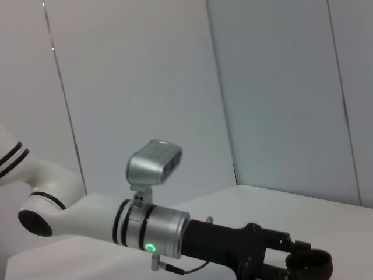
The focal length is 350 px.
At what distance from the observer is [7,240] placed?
0.745m

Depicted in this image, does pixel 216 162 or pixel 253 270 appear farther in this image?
pixel 216 162

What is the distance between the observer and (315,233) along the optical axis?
56.9 centimetres

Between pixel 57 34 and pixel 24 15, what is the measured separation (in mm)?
72

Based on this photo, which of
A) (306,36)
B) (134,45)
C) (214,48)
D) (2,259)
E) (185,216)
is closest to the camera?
(185,216)

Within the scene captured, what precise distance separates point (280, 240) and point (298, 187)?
15.89 inches

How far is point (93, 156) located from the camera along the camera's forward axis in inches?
32.33

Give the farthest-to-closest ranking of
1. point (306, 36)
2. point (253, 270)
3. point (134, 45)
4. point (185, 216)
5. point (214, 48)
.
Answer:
point (214, 48) → point (134, 45) → point (306, 36) → point (185, 216) → point (253, 270)

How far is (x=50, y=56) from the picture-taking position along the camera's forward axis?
77.4 cm

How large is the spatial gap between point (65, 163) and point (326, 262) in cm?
59.2

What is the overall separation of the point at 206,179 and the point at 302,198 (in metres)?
0.274

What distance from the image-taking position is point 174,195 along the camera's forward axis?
909 millimetres

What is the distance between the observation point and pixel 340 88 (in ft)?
2.091

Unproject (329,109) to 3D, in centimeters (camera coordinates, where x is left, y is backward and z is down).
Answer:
(-26.0, -66.8, -5.9)

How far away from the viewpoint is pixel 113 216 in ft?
1.357

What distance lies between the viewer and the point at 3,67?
2.419 ft

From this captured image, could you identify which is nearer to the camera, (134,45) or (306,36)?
(306,36)

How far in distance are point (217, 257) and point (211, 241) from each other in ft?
0.057

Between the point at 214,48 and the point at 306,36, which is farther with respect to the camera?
the point at 214,48

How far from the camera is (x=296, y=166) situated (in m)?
0.777

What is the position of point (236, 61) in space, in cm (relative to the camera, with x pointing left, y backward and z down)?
(-11.2, -87.4, -19.7)

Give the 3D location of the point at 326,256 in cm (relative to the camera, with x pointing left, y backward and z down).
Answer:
(-15.4, -40.3, 13.1)

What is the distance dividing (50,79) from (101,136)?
0.165 m
